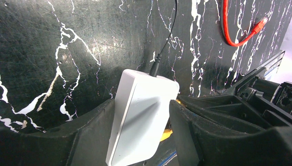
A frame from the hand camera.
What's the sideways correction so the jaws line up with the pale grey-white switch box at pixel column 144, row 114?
0.004 meters to the right.
